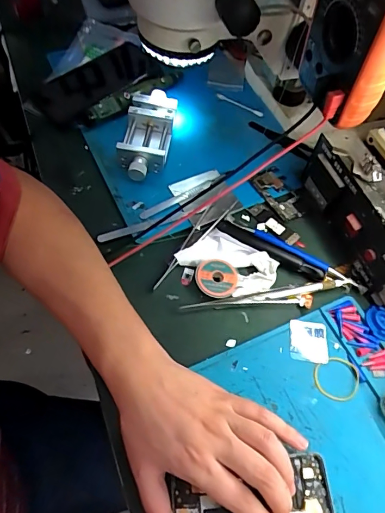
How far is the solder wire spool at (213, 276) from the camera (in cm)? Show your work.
Edge pixels: (194, 279), (238, 279)
Real size ≈ 4.5 cm
Apparent size = 238 − 194 = 44 px
Focal length ≈ 410 px
Distance from the camera = focal length × real size / apparent size = 410 × 4.5 / 44 = 41.9 cm
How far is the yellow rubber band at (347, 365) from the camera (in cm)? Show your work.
Edge pixels: (313, 379), (359, 379)
Real size ≈ 4.4 cm
Apparent size = 359 − 313 = 46 px
Distance from the camera = focal length × real size / apparent size = 410 × 4.4 / 46 = 39.2 cm
